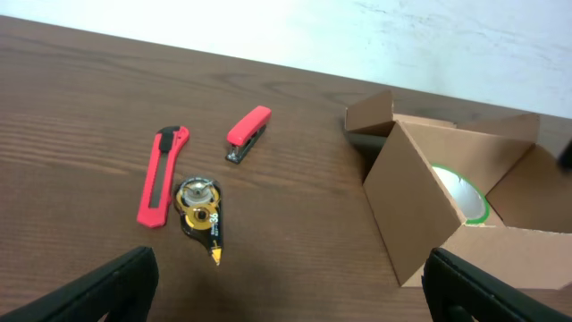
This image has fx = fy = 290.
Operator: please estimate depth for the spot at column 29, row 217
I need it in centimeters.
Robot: 24.5 cm.
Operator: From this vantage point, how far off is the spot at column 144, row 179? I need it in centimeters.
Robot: 30.2 cm.
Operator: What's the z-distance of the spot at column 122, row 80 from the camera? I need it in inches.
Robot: 17.0 in.
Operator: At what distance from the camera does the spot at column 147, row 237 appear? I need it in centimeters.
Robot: 25.4 cm.
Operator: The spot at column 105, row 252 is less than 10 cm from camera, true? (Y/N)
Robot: N.
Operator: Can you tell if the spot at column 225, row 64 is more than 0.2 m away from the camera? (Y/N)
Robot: Y.
